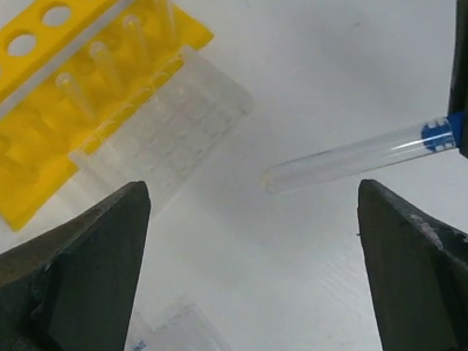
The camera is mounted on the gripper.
Query: I need the length of the measuring tube @ (439, 135). Measure in centimeters. A rough figure will do.
Result: About 8 cm.
Query: What's the grasp width for the measuring tube @ (439, 135), in centimeters? A rough figure will do.
Result: About 1 cm.
Query: depth of the measuring tube @ (439, 135)
Measure in centimeters. A rough figure will do.
Result: About 17 cm.
